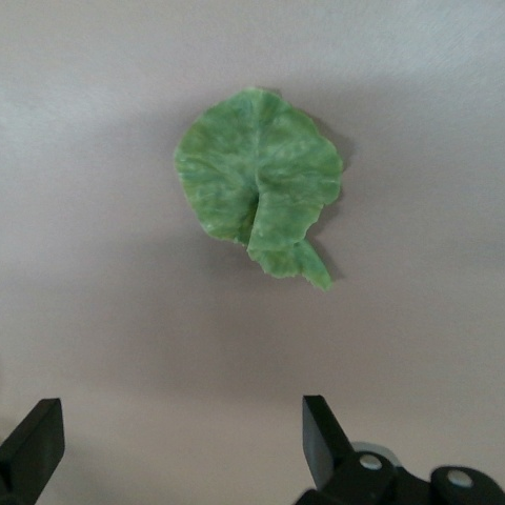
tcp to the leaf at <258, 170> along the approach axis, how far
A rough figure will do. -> Around 5 in forward.
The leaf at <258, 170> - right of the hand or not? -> yes
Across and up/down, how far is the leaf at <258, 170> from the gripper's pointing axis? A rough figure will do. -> The gripper should go 2 in right and 4 in up.
